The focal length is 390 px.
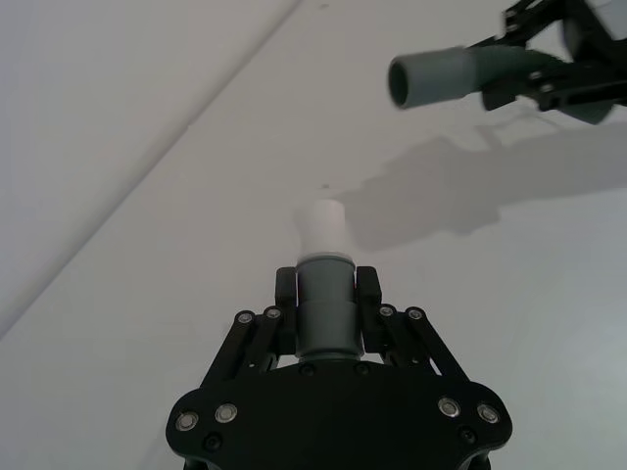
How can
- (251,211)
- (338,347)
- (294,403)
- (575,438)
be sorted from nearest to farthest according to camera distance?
(294,403) < (338,347) < (575,438) < (251,211)

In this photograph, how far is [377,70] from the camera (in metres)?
0.372

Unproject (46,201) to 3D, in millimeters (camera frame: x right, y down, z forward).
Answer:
(-177, -24, 254)

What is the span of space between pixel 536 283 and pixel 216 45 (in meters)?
0.330

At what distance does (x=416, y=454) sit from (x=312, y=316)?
0.072 metres

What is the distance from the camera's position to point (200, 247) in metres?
0.260

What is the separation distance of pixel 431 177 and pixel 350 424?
239mm

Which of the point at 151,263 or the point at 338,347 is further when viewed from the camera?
the point at 151,263

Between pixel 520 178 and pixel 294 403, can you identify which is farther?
pixel 520 178

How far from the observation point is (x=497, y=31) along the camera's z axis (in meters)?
0.411

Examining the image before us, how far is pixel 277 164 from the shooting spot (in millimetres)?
304

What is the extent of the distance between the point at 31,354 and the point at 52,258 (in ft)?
0.223

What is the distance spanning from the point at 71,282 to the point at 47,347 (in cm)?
4.2

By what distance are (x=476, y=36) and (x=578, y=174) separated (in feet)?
0.660

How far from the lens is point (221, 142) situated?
1.040 feet

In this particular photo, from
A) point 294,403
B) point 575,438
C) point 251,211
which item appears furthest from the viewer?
point 251,211

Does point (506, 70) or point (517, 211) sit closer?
point (506, 70)

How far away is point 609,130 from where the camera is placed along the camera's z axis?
32.3 centimetres

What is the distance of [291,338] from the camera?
5.61 inches

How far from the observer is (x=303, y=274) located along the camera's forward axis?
16.0 cm

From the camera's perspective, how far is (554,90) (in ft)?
0.572

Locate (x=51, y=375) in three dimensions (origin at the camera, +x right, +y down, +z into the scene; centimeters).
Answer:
(-14.6, 7.8, 21.4)

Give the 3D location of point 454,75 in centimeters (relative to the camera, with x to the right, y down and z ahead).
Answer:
(6.8, -7.7, 18.3)
